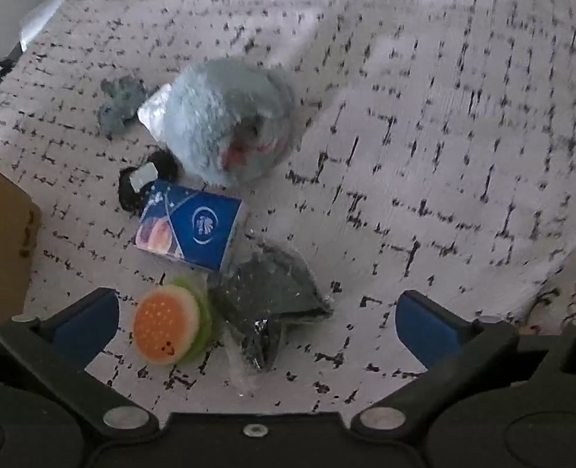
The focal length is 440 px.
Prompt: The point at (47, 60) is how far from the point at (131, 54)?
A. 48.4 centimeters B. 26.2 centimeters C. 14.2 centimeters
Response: C

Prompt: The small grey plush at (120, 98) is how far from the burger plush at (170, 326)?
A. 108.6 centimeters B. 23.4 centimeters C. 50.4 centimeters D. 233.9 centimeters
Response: B

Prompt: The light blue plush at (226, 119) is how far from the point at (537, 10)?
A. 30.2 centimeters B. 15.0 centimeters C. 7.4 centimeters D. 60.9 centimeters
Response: A

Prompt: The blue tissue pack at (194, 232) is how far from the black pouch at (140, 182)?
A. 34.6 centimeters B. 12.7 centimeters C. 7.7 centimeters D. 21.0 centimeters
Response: C

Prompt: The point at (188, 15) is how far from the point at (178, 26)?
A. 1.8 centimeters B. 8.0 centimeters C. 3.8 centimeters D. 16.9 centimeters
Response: A

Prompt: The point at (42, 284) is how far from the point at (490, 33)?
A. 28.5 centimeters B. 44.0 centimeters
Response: B

